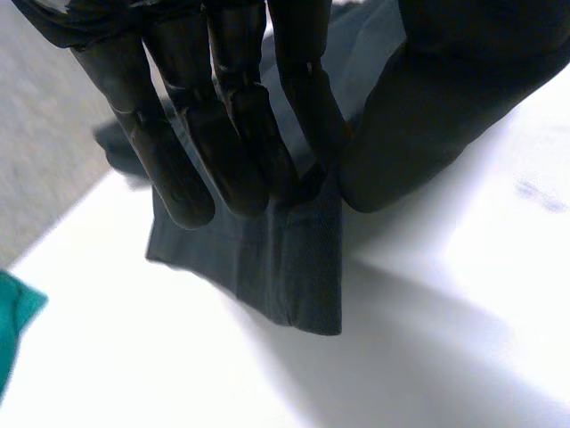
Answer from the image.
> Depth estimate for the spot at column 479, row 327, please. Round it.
19 centimeters.
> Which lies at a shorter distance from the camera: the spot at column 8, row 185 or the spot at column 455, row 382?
The spot at column 455, row 382.
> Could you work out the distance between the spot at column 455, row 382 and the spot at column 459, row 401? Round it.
1 centimeter.
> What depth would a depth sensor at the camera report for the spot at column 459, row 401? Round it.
17 centimeters.
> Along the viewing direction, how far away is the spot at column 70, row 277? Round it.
39 centimeters.
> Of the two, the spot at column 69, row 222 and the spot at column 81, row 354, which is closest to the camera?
The spot at column 81, row 354.
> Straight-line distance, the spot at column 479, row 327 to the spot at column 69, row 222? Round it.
58 centimeters.
